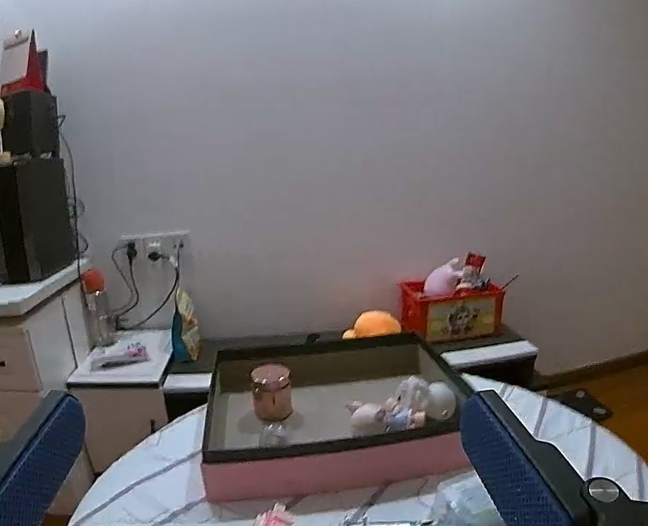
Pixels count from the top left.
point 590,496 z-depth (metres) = 0.06
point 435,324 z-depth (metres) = 1.42
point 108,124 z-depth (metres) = 1.36
